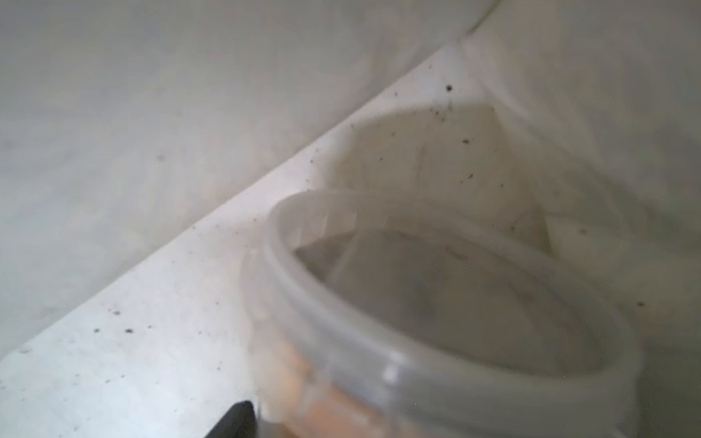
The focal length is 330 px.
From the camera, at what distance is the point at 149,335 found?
0.394 ft

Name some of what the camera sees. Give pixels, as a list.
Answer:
- clear-lidded seed jar [445,333]

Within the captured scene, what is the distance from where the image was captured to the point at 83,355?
12.3 cm

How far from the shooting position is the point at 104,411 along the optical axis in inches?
4.74

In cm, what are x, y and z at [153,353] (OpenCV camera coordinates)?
(-6.8, 4.4, 11.9)

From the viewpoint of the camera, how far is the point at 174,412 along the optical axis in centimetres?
11.5

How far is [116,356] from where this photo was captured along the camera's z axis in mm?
121

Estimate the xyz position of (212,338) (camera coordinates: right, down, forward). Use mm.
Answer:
(-47, 39, 118)

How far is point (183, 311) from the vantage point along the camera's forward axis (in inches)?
4.69

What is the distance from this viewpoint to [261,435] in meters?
0.079

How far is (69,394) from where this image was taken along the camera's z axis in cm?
12.3

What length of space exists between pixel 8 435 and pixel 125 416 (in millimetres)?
44
